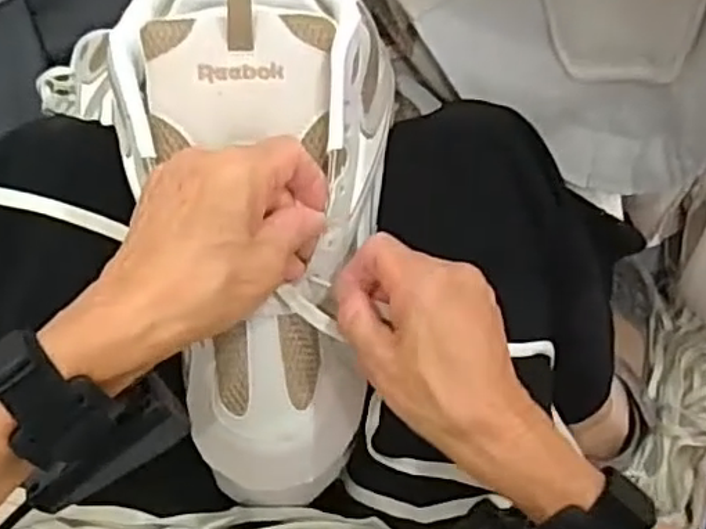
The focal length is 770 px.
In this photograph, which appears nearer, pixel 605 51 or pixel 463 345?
pixel 463 345

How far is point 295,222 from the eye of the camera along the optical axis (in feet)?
1.11

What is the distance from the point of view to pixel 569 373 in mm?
525

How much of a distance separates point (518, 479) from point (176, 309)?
0.15 metres

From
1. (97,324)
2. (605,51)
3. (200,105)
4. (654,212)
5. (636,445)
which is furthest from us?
(636,445)

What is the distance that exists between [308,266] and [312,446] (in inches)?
3.48

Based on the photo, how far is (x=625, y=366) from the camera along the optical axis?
2.241 ft

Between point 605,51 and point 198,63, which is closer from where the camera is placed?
point 198,63

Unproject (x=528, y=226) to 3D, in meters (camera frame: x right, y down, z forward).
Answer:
(0.098, -0.021, 0.437)

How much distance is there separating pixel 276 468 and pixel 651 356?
1.475ft

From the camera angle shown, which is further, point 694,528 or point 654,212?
point 694,528

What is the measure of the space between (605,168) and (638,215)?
105mm

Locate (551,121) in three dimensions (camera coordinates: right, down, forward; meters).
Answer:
(0.126, -0.090, 0.502)

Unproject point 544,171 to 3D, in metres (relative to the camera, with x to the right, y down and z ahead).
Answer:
(0.107, -0.052, 0.440)

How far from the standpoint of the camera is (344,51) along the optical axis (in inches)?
13.98

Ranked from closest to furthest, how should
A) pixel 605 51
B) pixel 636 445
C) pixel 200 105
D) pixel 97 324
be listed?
pixel 97 324 < pixel 200 105 < pixel 605 51 < pixel 636 445

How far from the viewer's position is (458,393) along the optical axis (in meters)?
0.32

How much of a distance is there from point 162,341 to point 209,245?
0.133 feet

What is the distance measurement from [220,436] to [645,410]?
439 mm

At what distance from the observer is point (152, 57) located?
1.178ft

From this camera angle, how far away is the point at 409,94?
1.669 ft

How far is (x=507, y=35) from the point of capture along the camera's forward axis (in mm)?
454

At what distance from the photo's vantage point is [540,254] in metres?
0.45
